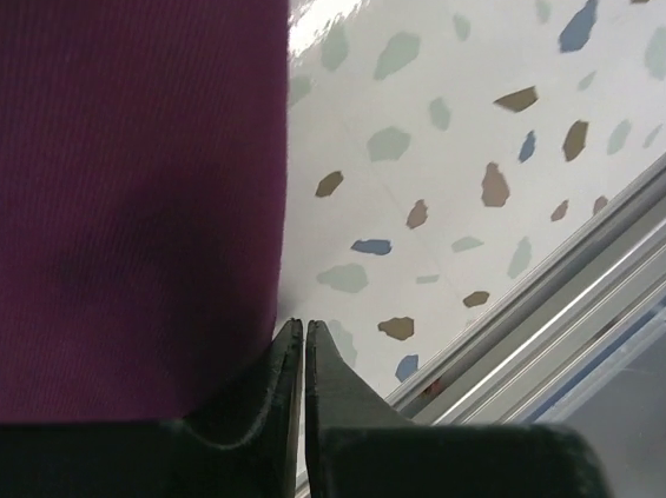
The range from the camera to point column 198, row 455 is 3.8 cm.
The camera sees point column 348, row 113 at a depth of 13.7 cm.
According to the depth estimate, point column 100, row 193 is 11.3 cm from the camera.
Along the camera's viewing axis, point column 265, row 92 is 12.0 cm out.
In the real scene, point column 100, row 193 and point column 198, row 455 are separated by 9.4 cm, point to point.
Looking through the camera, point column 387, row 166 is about 15.1 cm away.
